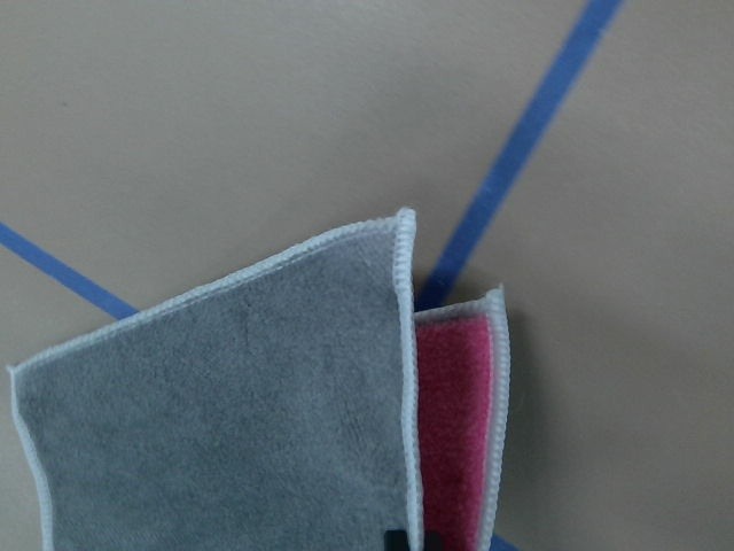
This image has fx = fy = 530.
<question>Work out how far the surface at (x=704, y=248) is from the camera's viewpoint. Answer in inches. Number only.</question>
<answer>7.1</answer>
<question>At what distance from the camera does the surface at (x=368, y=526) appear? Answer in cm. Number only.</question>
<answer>21.6</answer>
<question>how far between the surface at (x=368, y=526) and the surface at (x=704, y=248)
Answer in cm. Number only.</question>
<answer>16.4</answer>
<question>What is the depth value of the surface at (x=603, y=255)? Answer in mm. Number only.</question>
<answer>190</answer>
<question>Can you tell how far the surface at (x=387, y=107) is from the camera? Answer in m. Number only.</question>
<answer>0.200</answer>
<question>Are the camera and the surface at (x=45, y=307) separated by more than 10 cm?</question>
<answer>Yes.</answer>
